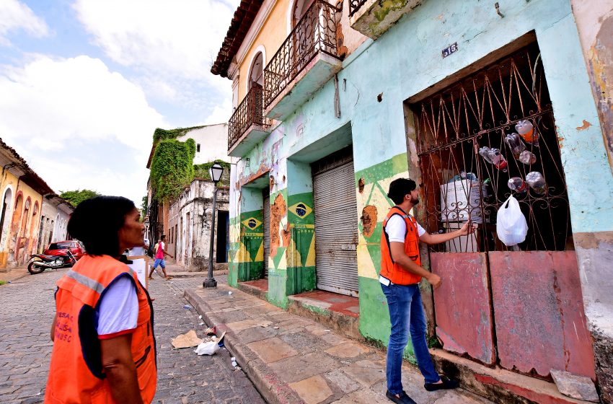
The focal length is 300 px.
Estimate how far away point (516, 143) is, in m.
2.85
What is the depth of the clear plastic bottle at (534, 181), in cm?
261.5
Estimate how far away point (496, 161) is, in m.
2.94
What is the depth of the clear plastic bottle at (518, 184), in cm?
276.2
